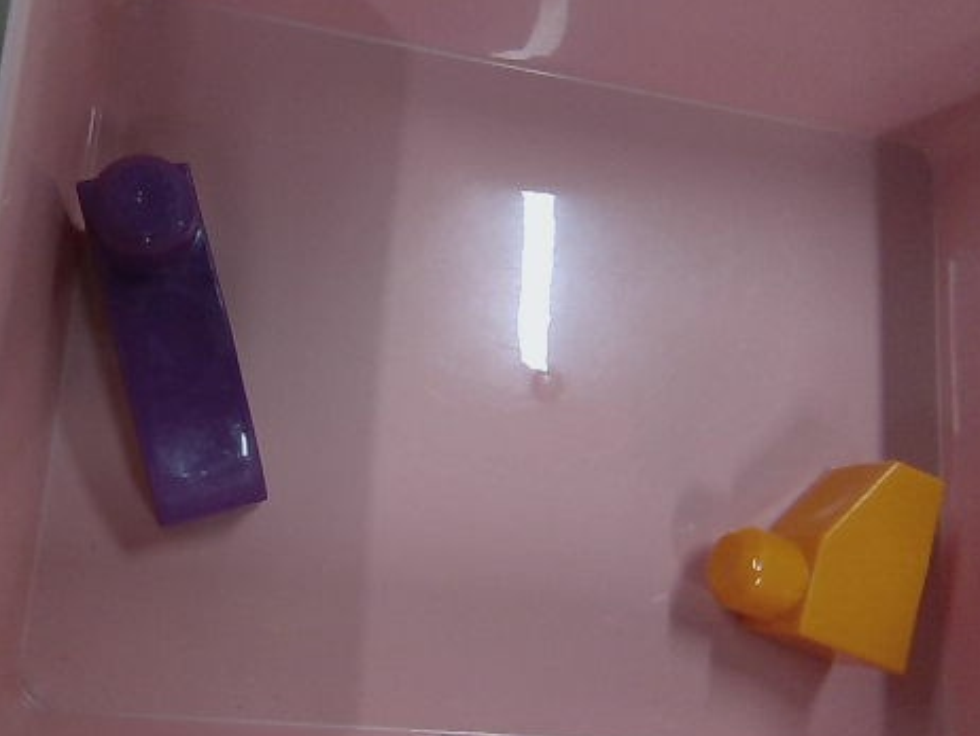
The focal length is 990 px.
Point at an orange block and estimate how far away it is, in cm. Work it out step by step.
Pixel: (830, 582)
Endpoints: (734, 532), (925, 573)
Apparent size = sqrt((925 - 734)**2 + (573 - 532)**2) = 195 px
Actual size ~ 6.0 cm
Depth = focal length * actual size / apparent size = 990 * 6.0 / 195 = 30.5 cm
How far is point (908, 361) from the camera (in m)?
0.354
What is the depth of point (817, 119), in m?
0.360
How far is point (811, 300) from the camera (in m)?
0.349
